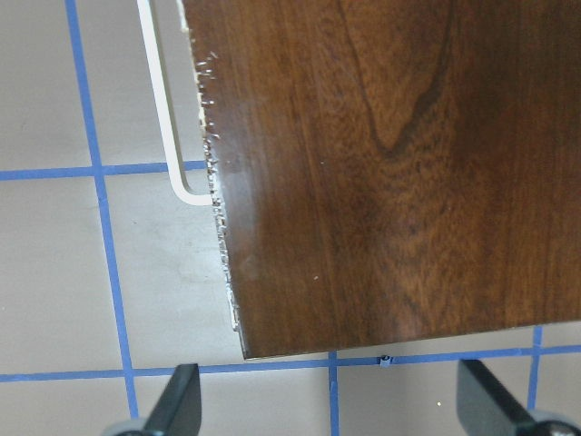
Where along the depth axis is the point at <265, 294>, counting from the camera?
(A) 0.265 m
(B) 0.536 m
Answer: A
What depth would a depth sensor at the camera report for the point at <284, 286>?
(A) 0.144 m
(B) 0.487 m
(C) 0.264 m
(D) 0.078 m
Answer: C
is the camera less than 0.13 m away from the point at <212, 148>
(A) Yes
(B) No
Answer: B
What is the depth value of the point at <123, 94>?
(A) 0.730 m
(B) 0.431 m
Answer: B
How far is the point at <353, 165> from me, looking through this camera?
(A) 0.380 m
(B) 0.249 m
Answer: B
Depth reading at the point at <479, 91>?
(A) 0.515 m
(B) 0.241 m
Answer: B
What is the depth value of the point at <326, 151>?
(A) 0.131 m
(B) 0.037 m
(C) 0.070 m
(D) 0.247 m
Answer: D
